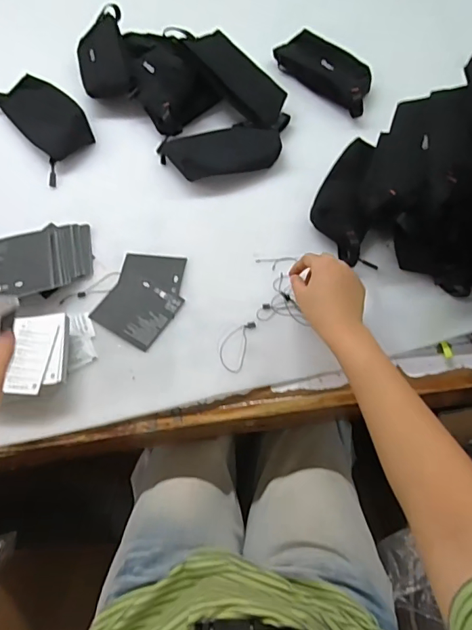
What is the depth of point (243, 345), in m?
0.575
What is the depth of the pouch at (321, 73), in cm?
78.1
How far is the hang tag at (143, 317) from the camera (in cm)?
59.8
